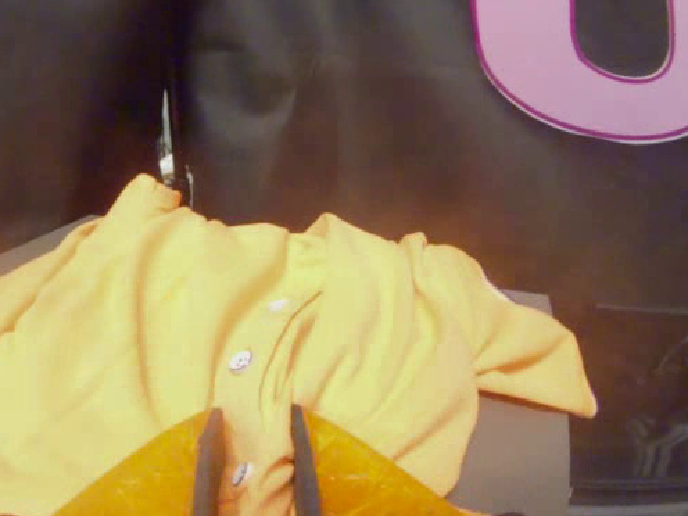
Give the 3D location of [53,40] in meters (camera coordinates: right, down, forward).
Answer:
(-0.242, -0.216, 0.288)

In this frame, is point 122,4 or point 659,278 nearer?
point 122,4

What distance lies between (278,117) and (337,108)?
0.215 ft

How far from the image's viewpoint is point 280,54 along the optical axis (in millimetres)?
431

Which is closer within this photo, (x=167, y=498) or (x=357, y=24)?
(x=167, y=498)

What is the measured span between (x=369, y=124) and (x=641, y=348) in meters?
0.45

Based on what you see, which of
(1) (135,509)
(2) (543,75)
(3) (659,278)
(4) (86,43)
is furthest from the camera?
(3) (659,278)

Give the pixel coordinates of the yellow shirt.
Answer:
[204,347]

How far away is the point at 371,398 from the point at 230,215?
397 mm

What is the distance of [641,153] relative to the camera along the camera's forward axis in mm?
371

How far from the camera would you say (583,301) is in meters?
0.47

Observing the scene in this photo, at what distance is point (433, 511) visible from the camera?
83 millimetres

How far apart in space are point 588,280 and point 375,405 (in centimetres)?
40.3

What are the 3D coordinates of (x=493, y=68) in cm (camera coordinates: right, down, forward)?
(15.6, -21.0, 40.0)

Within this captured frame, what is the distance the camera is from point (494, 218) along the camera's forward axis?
47.8 centimetres

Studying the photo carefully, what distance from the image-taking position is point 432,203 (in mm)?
499

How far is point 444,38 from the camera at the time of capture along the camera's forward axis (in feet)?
1.31

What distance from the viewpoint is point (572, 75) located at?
0.37 meters
